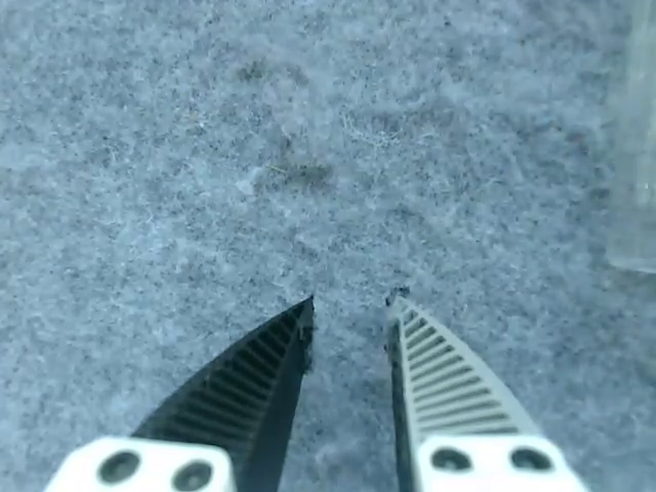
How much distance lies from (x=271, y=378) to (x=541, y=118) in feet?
0.319

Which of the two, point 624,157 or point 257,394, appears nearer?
point 257,394

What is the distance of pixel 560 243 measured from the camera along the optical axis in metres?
0.124

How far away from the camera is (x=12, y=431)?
0.142m

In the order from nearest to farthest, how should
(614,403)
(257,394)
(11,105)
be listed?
(257,394)
(614,403)
(11,105)

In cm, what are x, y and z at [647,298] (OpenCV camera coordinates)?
(8.3, 1.4, 12.1)

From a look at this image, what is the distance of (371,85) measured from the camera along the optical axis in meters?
0.130

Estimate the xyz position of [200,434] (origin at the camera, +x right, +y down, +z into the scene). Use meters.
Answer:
(-0.023, 0.034, 0.084)

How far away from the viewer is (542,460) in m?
0.070

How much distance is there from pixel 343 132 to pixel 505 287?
0.202 ft

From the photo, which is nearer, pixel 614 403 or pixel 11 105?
pixel 614 403

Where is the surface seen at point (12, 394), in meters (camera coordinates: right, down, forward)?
(-0.097, 0.046, 0.143)

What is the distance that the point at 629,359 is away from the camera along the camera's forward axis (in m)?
0.121

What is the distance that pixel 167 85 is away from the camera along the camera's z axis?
0.452ft

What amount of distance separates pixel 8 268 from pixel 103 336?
0.038 meters

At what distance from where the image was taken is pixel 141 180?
138 millimetres

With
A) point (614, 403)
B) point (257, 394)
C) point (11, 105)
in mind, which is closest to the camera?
point (257, 394)

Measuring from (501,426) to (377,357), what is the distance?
0.054m

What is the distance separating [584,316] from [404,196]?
5.7 cm

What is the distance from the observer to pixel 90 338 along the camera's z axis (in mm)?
140

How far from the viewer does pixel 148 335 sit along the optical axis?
0.137m

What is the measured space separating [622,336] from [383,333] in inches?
2.44

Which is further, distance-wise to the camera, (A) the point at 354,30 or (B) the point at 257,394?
(A) the point at 354,30
